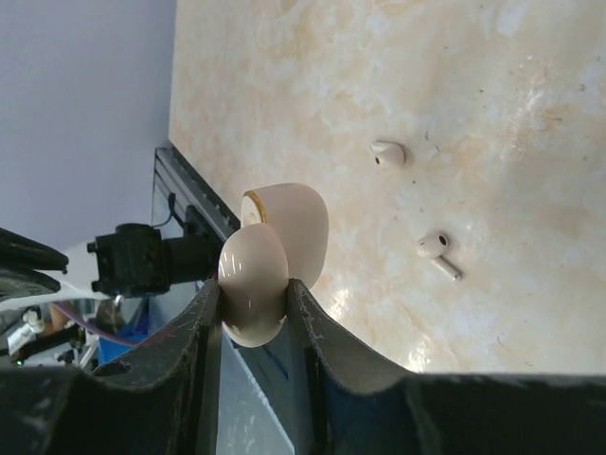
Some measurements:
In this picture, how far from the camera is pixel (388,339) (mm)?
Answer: 303 mm
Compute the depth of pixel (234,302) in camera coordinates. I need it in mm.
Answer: 127 mm
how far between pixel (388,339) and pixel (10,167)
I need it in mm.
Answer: 670 mm
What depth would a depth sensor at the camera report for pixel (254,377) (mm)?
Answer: 483 mm
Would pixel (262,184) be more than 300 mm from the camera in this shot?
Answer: yes
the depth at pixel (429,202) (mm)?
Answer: 263 mm
